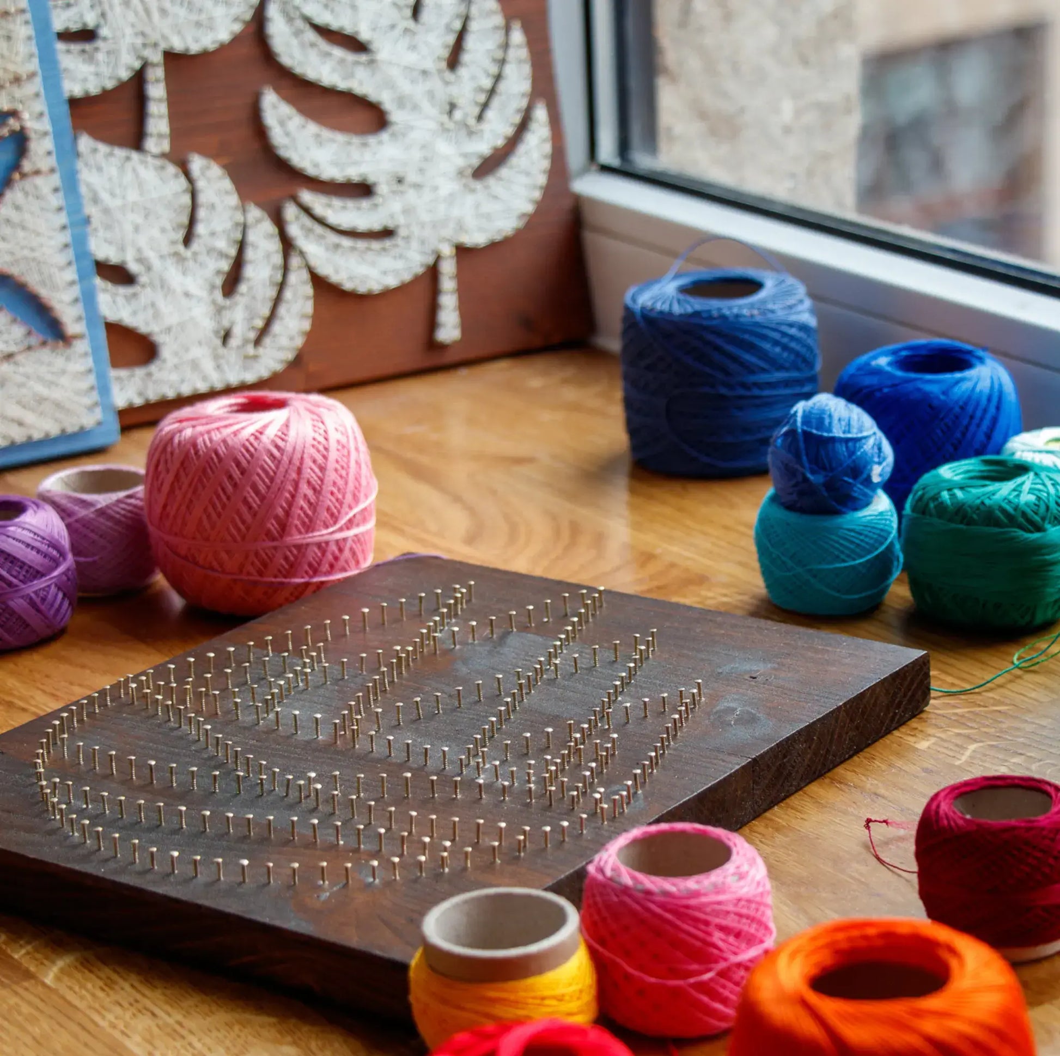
Operator: i need the depth for the teal thread ball near column 828, row 557
[A] 169.8 cm
[B] 60.7 cm
[C] 284.1 cm
[D] 101.5 cm
Robot: D
Operator: Next: point column 213, row 618 or point column 452, row 371, which is closer to the camera?
[A] point column 213, row 618
[B] point column 452, row 371
Robot: A
Operator: What's the range from the camera to the thread ball with handle loop near column 714, row 366?
[A] 78.3 cm
[B] 114.6 cm
Robot: B
Operator: Need depth of point column 13, row 316 from the camera.
[A] 215.4 cm
[B] 118.3 cm
Robot: B
